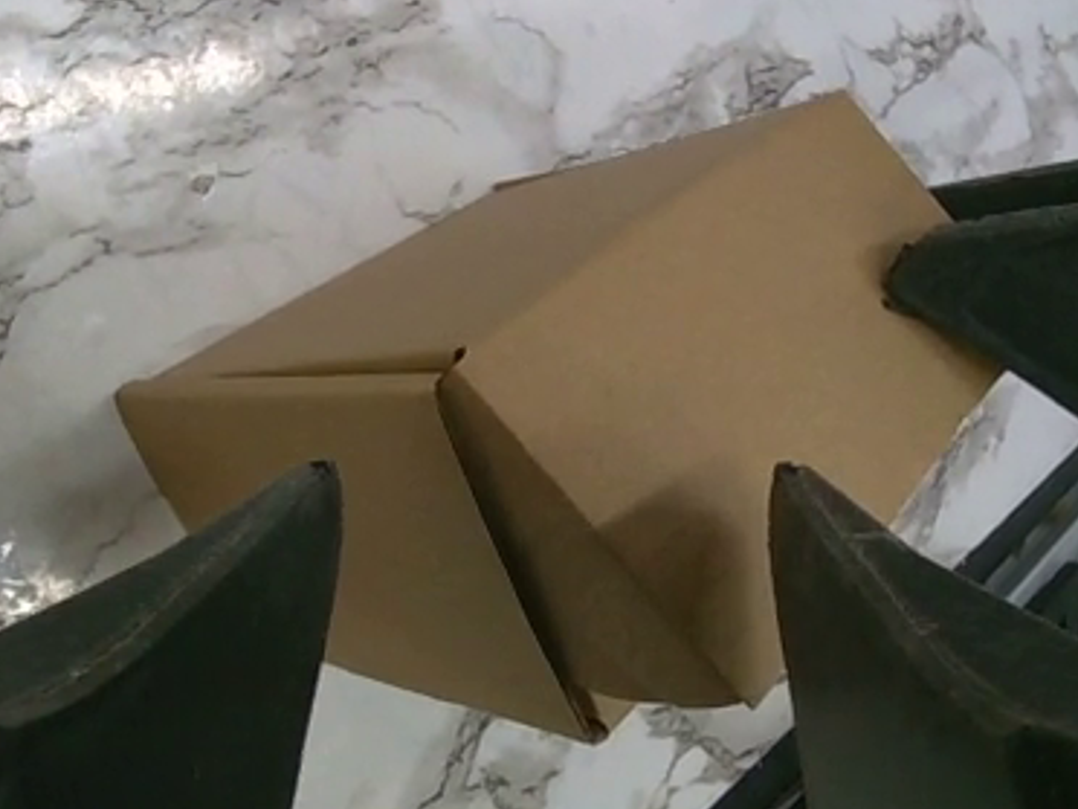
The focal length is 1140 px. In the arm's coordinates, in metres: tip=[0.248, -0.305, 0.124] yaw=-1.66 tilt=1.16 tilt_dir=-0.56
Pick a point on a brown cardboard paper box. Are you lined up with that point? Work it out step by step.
Brown cardboard paper box: pixel (554, 392)
Going straight down, the gripper lands at: (550, 493)
Error right in the image ~ 0.000 m
Error up in the image ~ 0.013 m
Image right, in the arm's axes = (cos(yaw), sin(yaw)) = (cos(-1.66), sin(-1.66)) = (-0.089, -0.996)
Image up, in the arm's axes = (-sin(yaw), cos(yaw)) = (0.996, -0.089)
Move = error right * image right + error up * image up = 0.000 * (-0.089, -0.996) + 0.013 * (0.996, -0.089) = (0.013, -0.001) m
New position = tip + move = (0.248, -0.305) + (0.013, -0.001) = (0.261, -0.306) m
Length of the move = sqrt(0.013**2 + (-0.001)**2) = 0.013 m
Lined up (within 0.02 m)? 0.013 < 0.02, so yes
